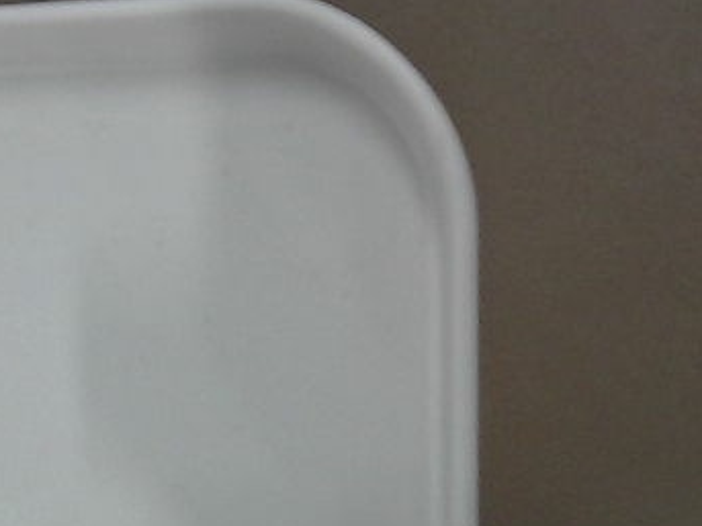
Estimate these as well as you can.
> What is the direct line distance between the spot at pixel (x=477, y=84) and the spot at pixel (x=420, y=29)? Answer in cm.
2.0 centimetres
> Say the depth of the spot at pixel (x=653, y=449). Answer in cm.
22.6 centimetres
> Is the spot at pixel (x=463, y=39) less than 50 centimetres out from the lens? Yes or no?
yes
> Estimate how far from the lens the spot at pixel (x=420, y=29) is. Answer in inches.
9.1 inches
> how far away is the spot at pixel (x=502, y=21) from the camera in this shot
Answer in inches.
8.9 inches
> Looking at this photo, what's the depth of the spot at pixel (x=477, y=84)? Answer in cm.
22.9 centimetres
